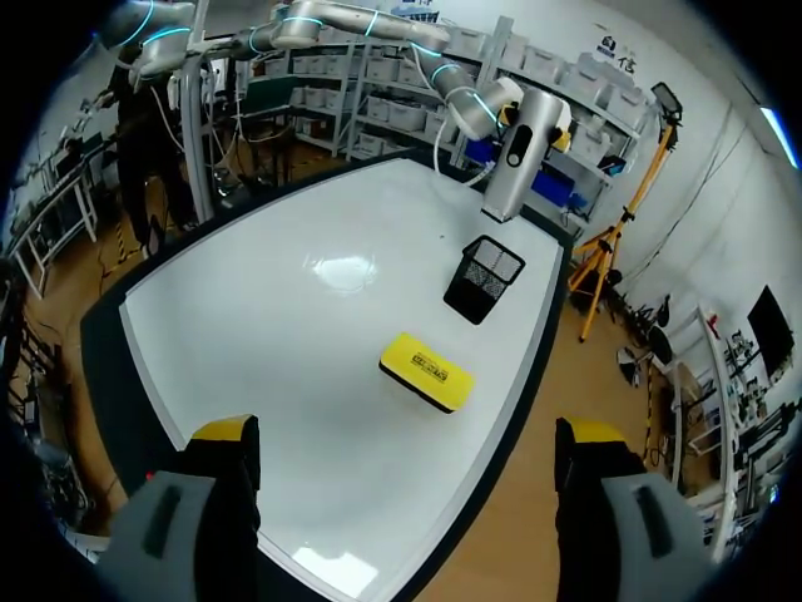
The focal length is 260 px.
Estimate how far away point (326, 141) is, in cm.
251.9
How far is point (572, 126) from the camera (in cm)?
118.6
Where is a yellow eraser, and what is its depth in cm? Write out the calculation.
Position in the image: (407, 360)
Endpoints: (388, 347), (466, 399)
Size in the image = sqrt((466 - 388)^2 + (399 - 347)^2) = 94 px
Real size: about 10.9 cm
Distance = focal length * real size / size in the image = 260 * 10.9 / 94 = 30.1 cm
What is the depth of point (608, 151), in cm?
123.3
